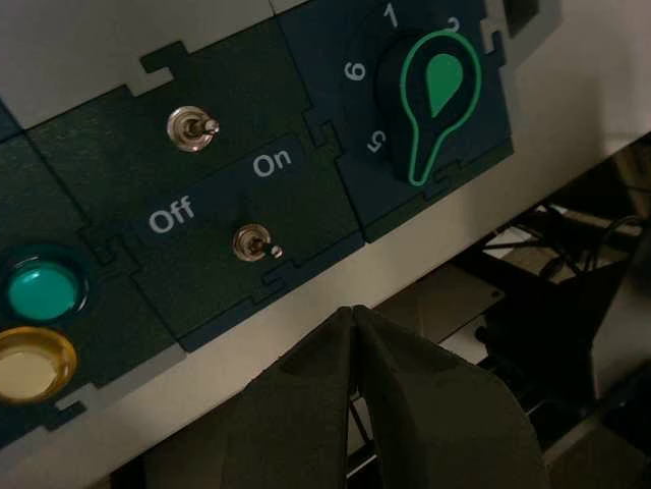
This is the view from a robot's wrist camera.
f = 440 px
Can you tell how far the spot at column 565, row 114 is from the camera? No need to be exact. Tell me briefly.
The spot at column 565, row 114 has a depth from the camera of 14 in.
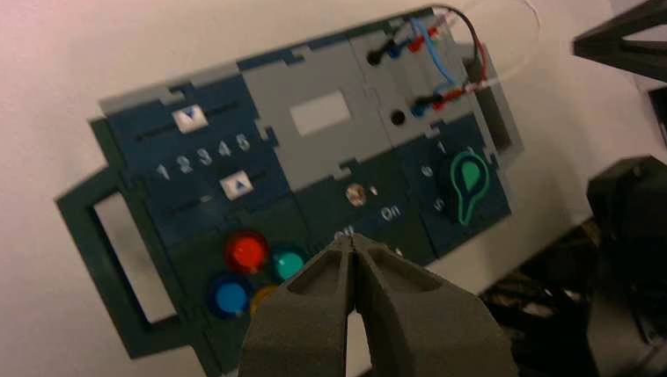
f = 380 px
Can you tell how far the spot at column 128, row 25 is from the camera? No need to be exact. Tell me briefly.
The spot at column 128, row 25 has a depth from the camera of 12 in.
